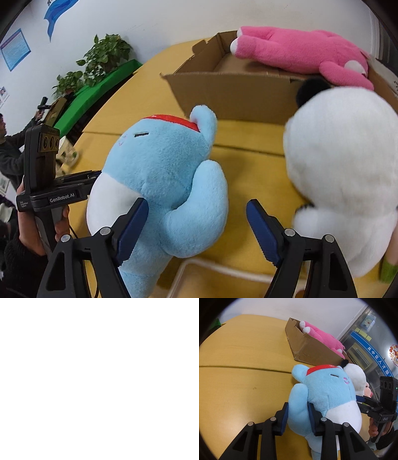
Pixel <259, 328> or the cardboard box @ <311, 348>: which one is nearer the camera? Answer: the cardboard box @ <311, 348>
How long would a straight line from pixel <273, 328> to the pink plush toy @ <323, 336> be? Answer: 0.276 meters
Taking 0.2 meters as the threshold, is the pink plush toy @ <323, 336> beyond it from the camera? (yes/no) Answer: yes
